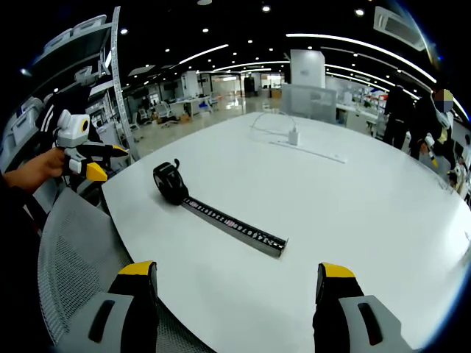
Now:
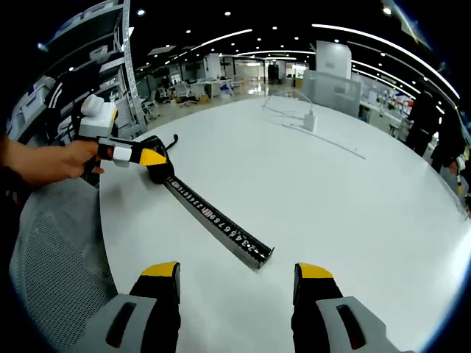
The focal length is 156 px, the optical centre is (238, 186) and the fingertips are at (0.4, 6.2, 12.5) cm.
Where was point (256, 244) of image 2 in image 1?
[274, 239]
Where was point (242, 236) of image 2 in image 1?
[262, 235]
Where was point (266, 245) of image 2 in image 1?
[281, 239]
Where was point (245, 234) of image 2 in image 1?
[264, 234]
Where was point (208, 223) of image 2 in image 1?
[233, 231]
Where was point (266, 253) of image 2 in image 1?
[283, 244]
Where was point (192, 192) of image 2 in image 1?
[212, 208]
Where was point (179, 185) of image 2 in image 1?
[197, 205]
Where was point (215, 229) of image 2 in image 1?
[240, 234]
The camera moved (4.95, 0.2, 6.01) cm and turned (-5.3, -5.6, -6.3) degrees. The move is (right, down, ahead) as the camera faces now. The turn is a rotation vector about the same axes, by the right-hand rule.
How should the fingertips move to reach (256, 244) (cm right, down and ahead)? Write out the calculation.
Same point in image 1: (274, 239)
Lens distortion: small
With the camera's turn undone = (274, 239) rotated by (5.3, 5.6, 6.3) degrees = (284, 229)
Disparity in x = 284 − 256 = 28 px
Pixels from centre = 284 − 238 = 46 px
Depth = (focal length × move right − pixels from centre × move ahead) ÷ disparity = (156 × 4.95 − 46 × 6.01) ÷ 28 = (772.2 − 276.46) ÷ 28 = 495.74 ÷ 28 = 17.7 cm
Right of the camera ≈ 2.2 cm
Down from the camera ≈ 7.0 cm
From the fingertips = (right, down, depth) − fingertips = (2.2, 7.0, 17.7) − (0.4, 6.2, 12.5) = (1.8, 0.8, 5.2) cm
If I closed now, would that point be between the fingertips? no
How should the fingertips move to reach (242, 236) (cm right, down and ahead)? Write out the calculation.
Same point in image 1: (262, 235)
Lens distortion: small
With the camera's turn undone = (262, 235) rotated by (5.3, 5.6, 6.3) degrees = (272, 223)
Disparity in x = 272 − 242 = 30 px
Pixels from centre = 272 − 238 = 34 px
Depth = (focal length × move right − pixels from centre × move ahead) ÷ disparity = (156 × 4.95 − 34 × 6.01) ÷ 30 = (772.2 − 204.34) ÷ 30 = 567.86 ÷ 30 = 18.9 cm
Right of the camera = (x − centre x) × depth ÷ focal length = (242 − 238) × 18.9 ÷ 156 = 0.5 cm
Down from the camera = (y − centre y) × depth ÷ focal length = (236 − 186) × 18.9 ÷ 156 = 6.1 cm
From the fingertips = (right, down, depth) − fingertips = (0.5, 6.1, 18.9) − (0.4, 6.2, 12.5) = (0.1, -0.1, 6.4) cm
If I closed now, would that point be between the fingertips? no
